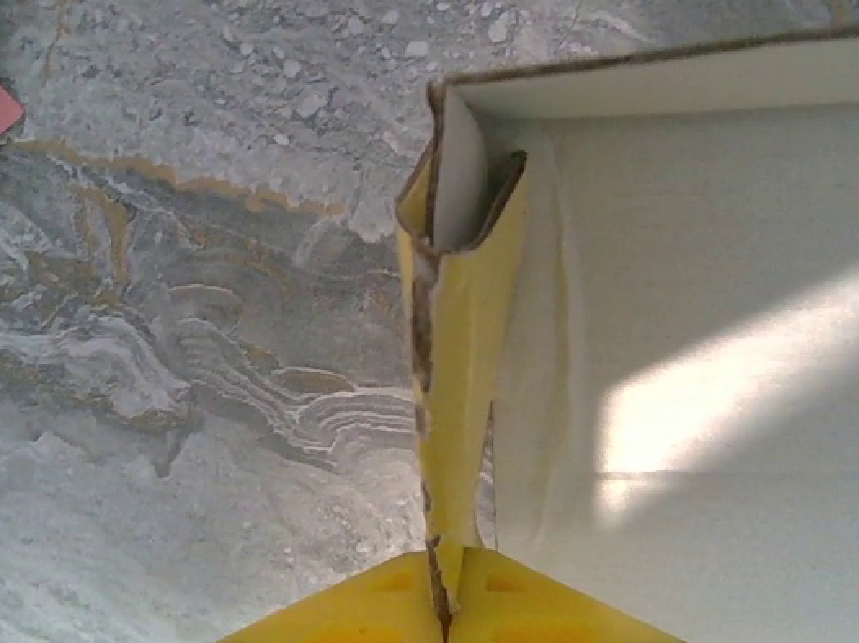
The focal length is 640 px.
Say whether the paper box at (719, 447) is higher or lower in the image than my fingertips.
higher
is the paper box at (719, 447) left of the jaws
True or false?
false
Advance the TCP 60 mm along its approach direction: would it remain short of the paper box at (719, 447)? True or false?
false
